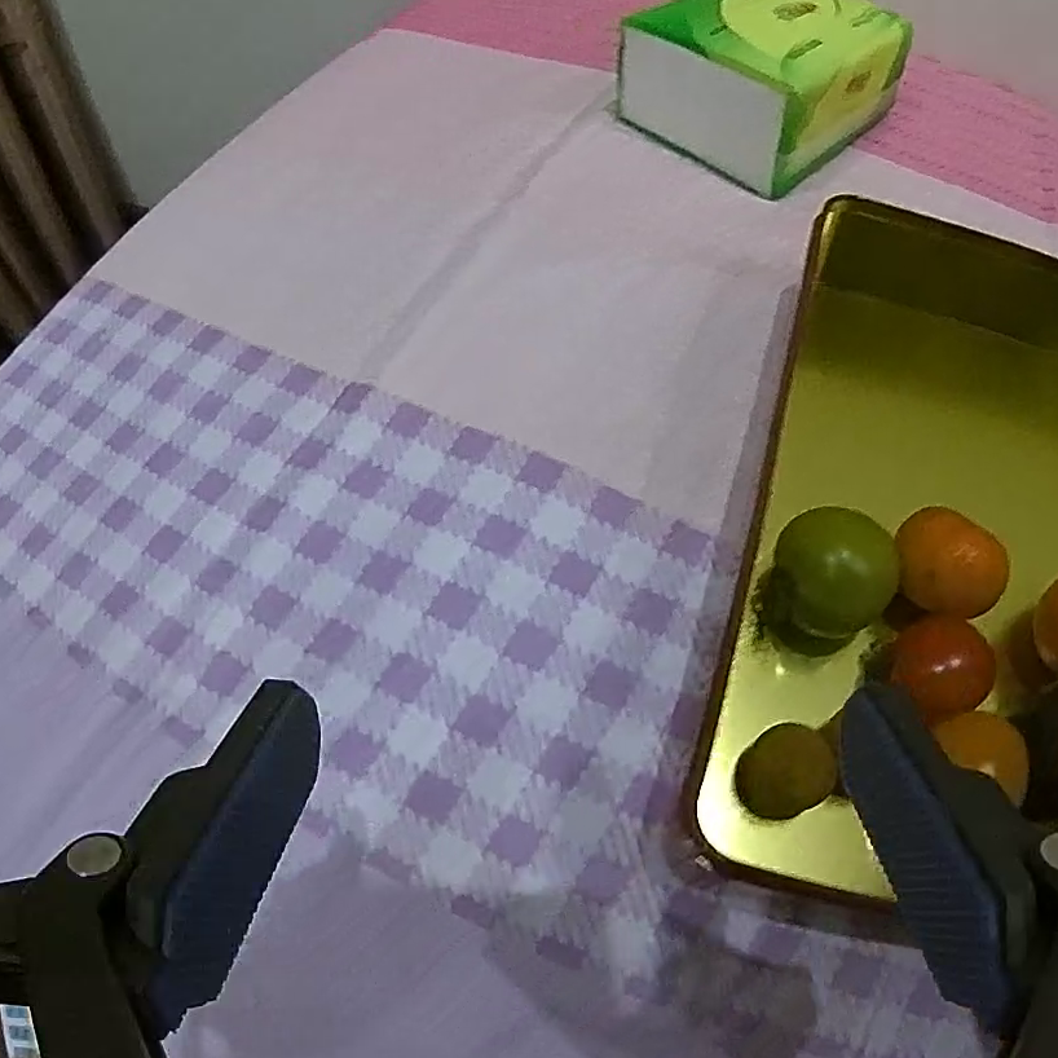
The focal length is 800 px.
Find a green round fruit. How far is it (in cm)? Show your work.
Location: (838, 565)
Edge pixels: (836, 506), (836, 639)
Apparent size = 639 - 506 = 133 px
True size ≈ 3.8 cm
Distance = focal length × true size / apparent size = 800 × 3.8 / 133 = 22.9 cm
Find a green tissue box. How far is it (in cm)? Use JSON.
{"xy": [759, 74], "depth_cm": 30.3}
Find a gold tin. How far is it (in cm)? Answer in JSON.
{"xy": [988, 378], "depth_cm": 28.8}
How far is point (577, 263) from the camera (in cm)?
31.9
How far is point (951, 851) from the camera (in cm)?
7.5
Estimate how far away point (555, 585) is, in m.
0.24
